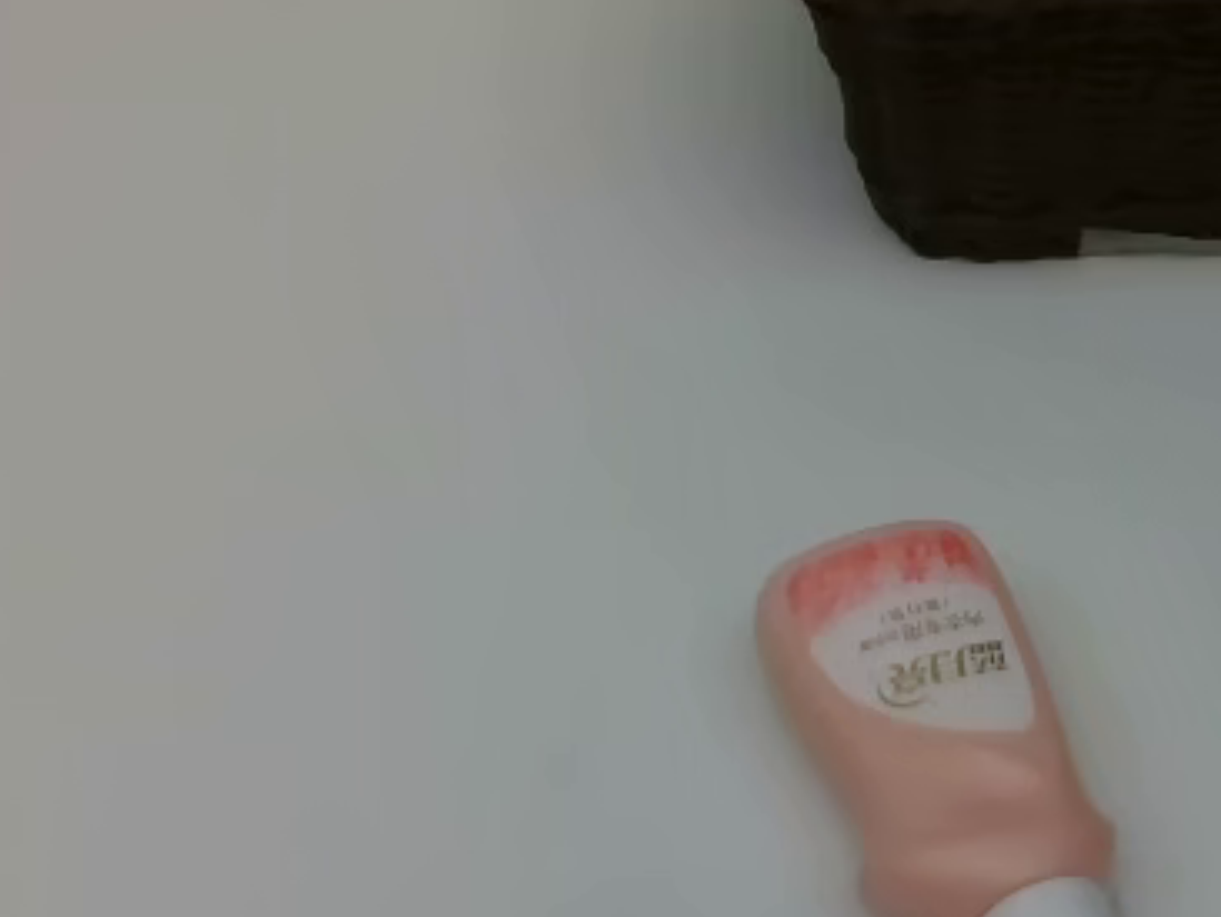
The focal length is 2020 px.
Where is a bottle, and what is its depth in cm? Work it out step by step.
Location: (899, 648)
Opposite edges: (856, 827), (1061, 738)
Size in pixels = √((1061 − 856)² + (827 − 738)²) = 223 px
Real size ≈ 4.5 cm
Depth = focal length × real size ÷ size in pixels = 2020 × 4.5 ÷ 223 = 40.8 cm
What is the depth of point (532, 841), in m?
0.42
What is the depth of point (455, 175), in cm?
54.2
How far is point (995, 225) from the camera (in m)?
0.52
